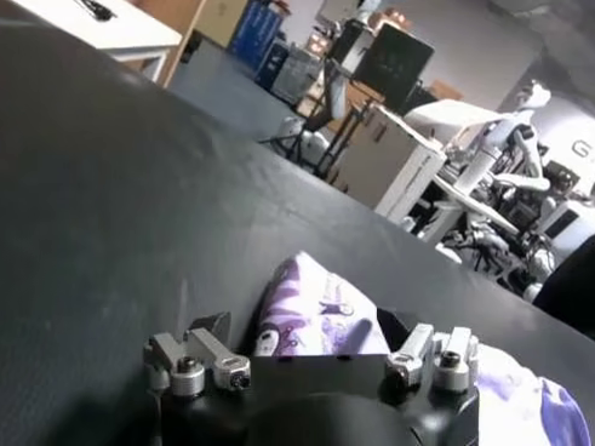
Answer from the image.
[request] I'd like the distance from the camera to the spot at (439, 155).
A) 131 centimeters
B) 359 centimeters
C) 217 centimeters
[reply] A)
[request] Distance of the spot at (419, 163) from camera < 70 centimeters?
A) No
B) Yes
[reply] A)
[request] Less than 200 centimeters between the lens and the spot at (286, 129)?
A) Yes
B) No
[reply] B)
